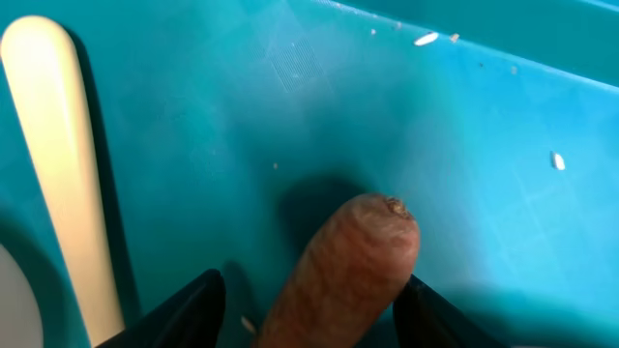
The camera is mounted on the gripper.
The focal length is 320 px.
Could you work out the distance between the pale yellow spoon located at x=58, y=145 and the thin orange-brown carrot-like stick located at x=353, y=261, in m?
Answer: 0.092 meters
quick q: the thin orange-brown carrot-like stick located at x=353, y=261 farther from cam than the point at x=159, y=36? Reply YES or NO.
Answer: NO
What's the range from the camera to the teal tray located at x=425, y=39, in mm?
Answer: 90 millimeters
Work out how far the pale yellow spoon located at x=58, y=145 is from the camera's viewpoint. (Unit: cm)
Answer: 9.3 centimeters
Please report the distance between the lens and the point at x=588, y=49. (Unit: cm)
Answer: 8.4 centimeters
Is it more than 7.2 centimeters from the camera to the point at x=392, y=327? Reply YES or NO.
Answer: YES
